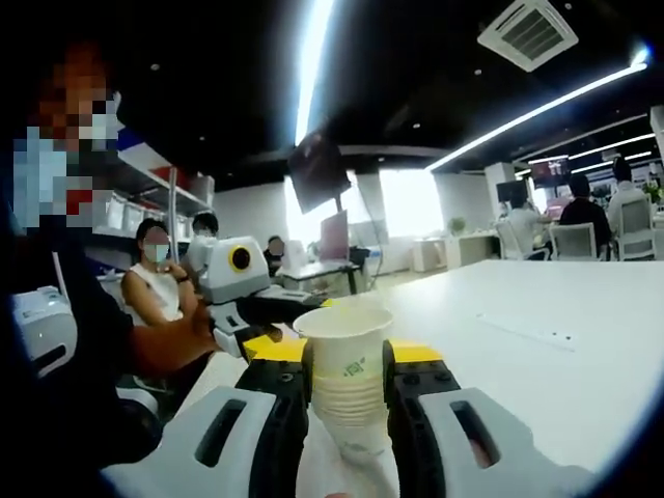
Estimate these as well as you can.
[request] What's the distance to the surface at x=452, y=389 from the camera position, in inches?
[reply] 2.2 in
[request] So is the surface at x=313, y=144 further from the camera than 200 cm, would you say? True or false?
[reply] false
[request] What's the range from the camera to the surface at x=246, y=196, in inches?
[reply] 186.3 in
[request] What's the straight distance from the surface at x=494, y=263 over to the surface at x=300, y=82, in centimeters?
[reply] 261.0 cm
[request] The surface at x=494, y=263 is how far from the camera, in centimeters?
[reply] 91.9 cm
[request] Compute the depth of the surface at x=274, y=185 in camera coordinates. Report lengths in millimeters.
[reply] 4845 mm
